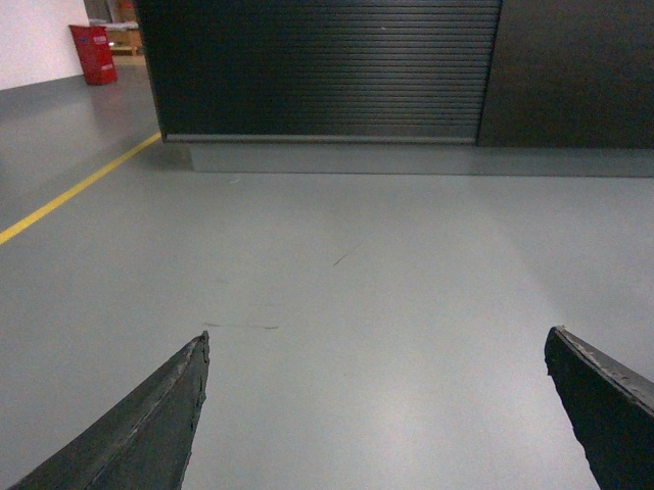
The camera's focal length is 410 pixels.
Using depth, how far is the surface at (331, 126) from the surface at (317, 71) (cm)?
21
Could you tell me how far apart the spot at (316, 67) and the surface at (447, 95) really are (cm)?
51
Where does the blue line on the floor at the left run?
The line on the floor at the left is yellow, not blue, and it runs diagonally toward the dark panel at the back.
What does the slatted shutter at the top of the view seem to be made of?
Probably metal
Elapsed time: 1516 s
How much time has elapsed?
1516 seconds
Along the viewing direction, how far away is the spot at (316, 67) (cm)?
154
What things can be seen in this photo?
There are two dark gripper fingers, a smooth grey floor with a painted line, dark panels with a ribbed shutter, a white wall, and a red container in the background.
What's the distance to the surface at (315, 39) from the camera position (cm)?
149
